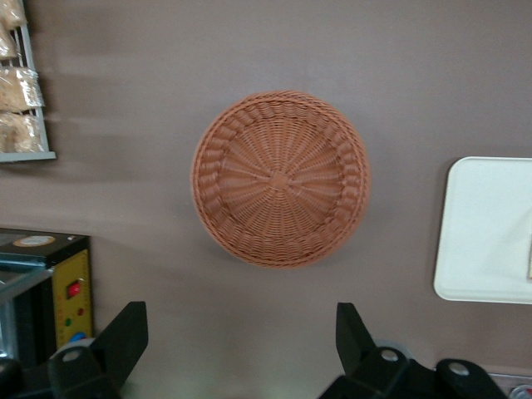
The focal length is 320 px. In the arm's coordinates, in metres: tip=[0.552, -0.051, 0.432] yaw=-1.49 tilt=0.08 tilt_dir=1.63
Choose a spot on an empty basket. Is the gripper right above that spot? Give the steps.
Empty basket: pixel (282, 178)
Where the gripper would land: (278, 195)
Error right in the image ≈ 0.007 m
Error up in the image ≈ 0.029 m
Image right, in the arm's axes = (cos(yaw), sin(yaw)) = (cos(-1.49), sin(-1.49)) = (0.081, -0.997)
Image up, in the arm's axes = (-sin(yaw), cos(yaw)) = (0.997, 0.081)
Move = error right · image right + error up · image up = 0.007 · (0.081, -0.997) + 0.029 · (0.997, 0.081) = (0.029, -0.005) m
Target = tip + move = (0.552, -0.051) + (0.029, -0.005) = (0.581, -0.056) m
Length of the move = √(0.029² + (-0.005)²) = 0.029 m
Lined up (within 0.02 m)? 0.029 ≥ 0.02, so no
